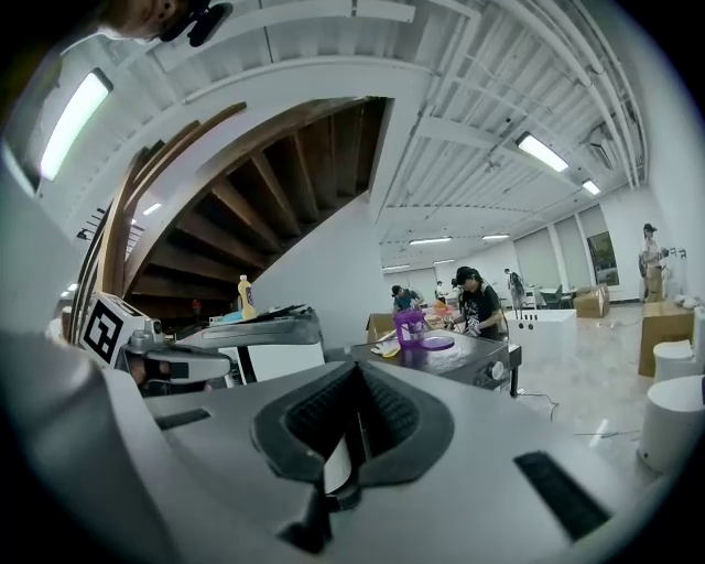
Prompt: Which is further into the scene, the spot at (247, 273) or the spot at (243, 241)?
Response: The spot at (247, 273)

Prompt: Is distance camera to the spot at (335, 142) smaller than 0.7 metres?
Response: Nope

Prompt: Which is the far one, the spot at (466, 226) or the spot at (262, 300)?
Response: The spot at (466, 226)

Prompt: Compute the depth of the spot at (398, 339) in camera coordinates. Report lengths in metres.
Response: 0.85 metres

